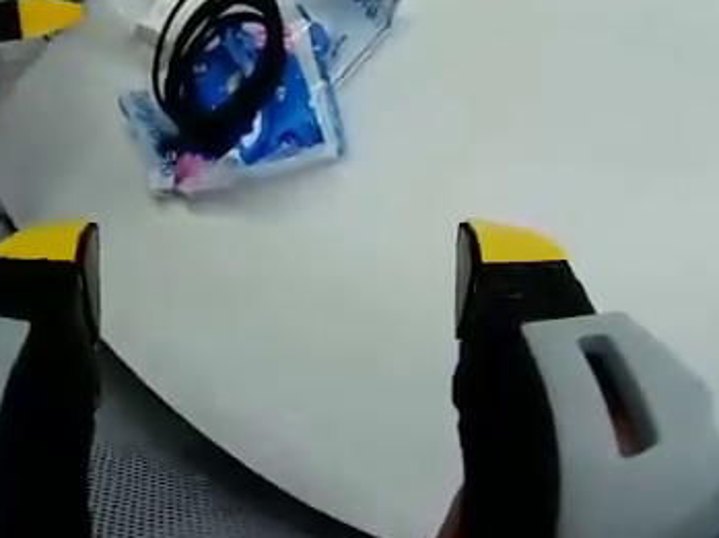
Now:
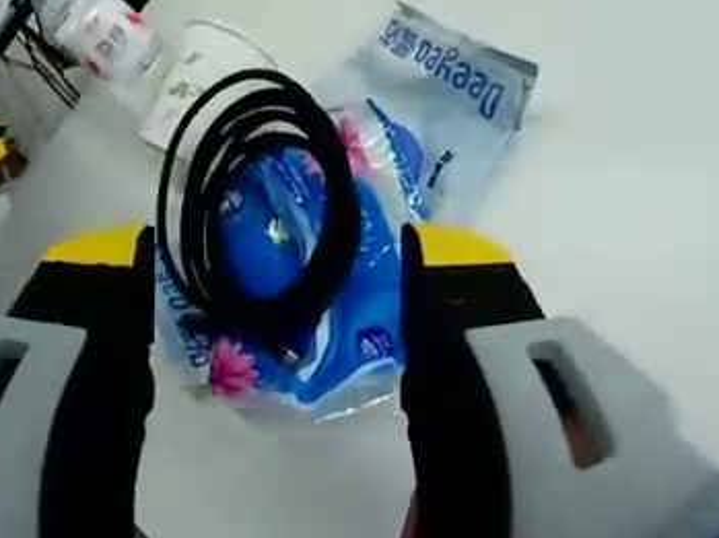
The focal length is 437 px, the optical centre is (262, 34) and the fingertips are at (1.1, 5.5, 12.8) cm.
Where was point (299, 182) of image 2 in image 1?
[249, 42]
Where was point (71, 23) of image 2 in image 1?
out of view
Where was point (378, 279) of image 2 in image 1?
[293, 101]
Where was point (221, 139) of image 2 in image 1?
[201, 18]
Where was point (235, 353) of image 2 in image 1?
[195, 161]
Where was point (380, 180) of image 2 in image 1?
[301, 52]
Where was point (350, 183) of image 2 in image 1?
[282, 46]
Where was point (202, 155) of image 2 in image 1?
[189, 28]
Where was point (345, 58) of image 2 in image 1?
out of view
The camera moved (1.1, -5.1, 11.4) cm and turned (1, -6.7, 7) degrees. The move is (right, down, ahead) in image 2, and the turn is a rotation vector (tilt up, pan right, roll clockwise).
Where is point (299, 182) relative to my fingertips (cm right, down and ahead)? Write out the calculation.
In image 1: (249, 42)
Lens distortion: small
Without the rotation = (249, 42) rotated by (-1, 6.7, -7) degrees = (302, 48)
Disparity in y = 48 - 182 = -134 px
Pixels from centre = 48 - 34 = 14 px
Depth = (focal length * move down - pixels from centre * move ahead) / disparity = (437 * (-5.1) - 14 * 11.4) / (-134) = (-2228.7 - 159.6) / (-134) = -2388.3 / (-134) = 17.8 cm
Right of the camera: about 1.6 cm
Down from the camera: about 6.3 cm
Offset = (right, down, depth) - fingertips = (1.6, 6.3, 17.8) - (1.1, 5.5, 12.8) = (0.5, 0.8, 5.0) cm
Between the fingers? no
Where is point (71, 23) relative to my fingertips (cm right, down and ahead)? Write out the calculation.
In image 1: out of view, so can't triangulate
Depth: about 26.9 cm
Right of the camera: about -12.6 cm
Down from the camera: about -0.7 cm
Offset = (right, down, depth) - fingertips = (-12.6, -0.7, 26.9) - (1.1, 5.5, 12.8) = (-13.7, -6.2, 14.1) cm
Between the fingers? no
